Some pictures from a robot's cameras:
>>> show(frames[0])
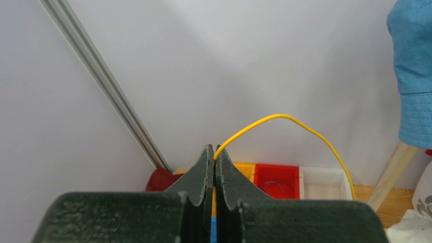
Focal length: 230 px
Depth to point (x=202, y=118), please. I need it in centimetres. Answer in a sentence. Judging by eye, point (x=202, y=118) is 60.0 centimeters from the camera.
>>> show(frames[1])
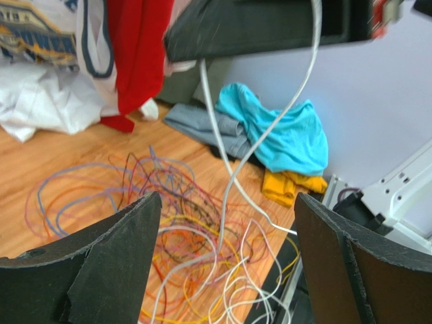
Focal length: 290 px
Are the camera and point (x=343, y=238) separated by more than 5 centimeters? yes
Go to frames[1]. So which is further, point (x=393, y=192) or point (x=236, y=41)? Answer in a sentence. Of point (x=393, y=192) and point (x=236, y=41), the more distant from the viewpoint is point (x=393, y=192).
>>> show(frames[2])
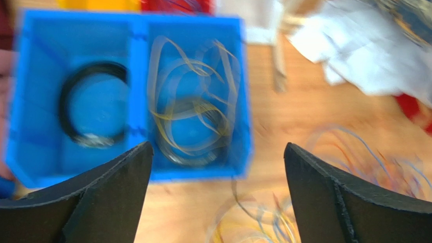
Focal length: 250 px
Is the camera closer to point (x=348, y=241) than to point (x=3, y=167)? yes
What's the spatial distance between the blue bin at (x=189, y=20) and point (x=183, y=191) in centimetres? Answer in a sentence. Measured point to point, the blue bin at (x=189, y=20) and point (x=183, y=191) are 27.0 centimeters apart.
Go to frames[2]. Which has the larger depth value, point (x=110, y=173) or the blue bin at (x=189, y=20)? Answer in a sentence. Comparing the blue bin at (x=189, y=20) and point (x=110, y=173), the more distant object is the blue bin at (x=189, y=20).
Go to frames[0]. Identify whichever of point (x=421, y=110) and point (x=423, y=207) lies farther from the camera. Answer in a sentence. Between point (x=421, y=110) and point (x=423, y=207), the greater distance from the camera belongs to point (x=423, y=207).
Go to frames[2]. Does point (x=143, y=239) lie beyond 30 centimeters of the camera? yes
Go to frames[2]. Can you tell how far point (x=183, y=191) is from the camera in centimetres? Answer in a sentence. The camera is separated from point (x=183, y=191) by 42.4 centimeters.
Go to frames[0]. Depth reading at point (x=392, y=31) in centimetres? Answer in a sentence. Along the camera's viewing axis, point (x=392, y=31) is 22.4 centimeters out.
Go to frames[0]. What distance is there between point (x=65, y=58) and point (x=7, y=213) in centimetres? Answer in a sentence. As the crow flies, point (x=65, y=58) to point (x=7, y=213) is 31.2 centimeters.
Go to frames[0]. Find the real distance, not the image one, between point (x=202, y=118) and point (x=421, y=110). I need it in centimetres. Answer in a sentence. A string stretched from point (x=202, y=118) to point (x=421, y=110) would measure 45.0 centimeters.
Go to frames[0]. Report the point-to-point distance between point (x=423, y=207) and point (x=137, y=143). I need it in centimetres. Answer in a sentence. A string stretched from point (x=423, y=207) to point (x=137, y=143) would measure 72.0 centimeters.
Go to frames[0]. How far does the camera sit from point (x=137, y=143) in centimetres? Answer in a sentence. Point (x=137, y=143) sits 70.5 centimeters from the camera.
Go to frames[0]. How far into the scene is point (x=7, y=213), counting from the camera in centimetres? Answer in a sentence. The camera sees point (x=7, y=213) at a depth of 38.8 centimeters.
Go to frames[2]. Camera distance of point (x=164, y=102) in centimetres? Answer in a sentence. Seen from the camera, point (x=164, y=102) lies at a depth of 44.4 centimeters.
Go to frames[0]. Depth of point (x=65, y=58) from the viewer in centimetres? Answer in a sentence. The estimated depth of point (x=65, y=58) from the camera is 48.4 centimeters.
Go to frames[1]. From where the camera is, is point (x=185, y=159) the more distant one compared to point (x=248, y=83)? no
